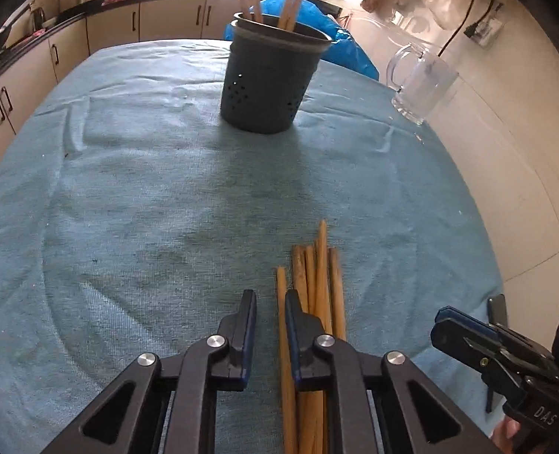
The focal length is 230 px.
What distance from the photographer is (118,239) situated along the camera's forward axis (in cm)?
11.8

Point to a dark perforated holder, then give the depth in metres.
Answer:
(269,83), 0.152 metres

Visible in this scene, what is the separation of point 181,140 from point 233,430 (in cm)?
21.0

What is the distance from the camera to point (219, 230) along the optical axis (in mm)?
142

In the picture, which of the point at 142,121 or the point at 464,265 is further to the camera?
the point at 464,265

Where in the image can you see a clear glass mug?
(420, 86)

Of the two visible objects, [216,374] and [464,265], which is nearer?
[216,374]

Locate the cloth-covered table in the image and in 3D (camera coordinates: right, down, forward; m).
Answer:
(143, 213), at (-0.089, -0.010, 0.131)

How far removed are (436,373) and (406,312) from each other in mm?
71

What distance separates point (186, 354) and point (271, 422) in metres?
0.077

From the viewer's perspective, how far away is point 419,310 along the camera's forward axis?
158 mm

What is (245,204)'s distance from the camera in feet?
0.514

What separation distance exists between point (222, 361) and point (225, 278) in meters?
0.063

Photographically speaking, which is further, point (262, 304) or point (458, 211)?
point (458, 211)

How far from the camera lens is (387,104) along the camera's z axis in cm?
34.8

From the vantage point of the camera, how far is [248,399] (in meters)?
0.098

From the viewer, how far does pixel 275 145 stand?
0.640ft

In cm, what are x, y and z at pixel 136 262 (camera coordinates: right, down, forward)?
(-8.5, 2.0, 11.6)

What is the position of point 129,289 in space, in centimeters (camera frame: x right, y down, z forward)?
(-8.6, 3.5, 10.7)

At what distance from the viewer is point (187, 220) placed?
0.138 meters
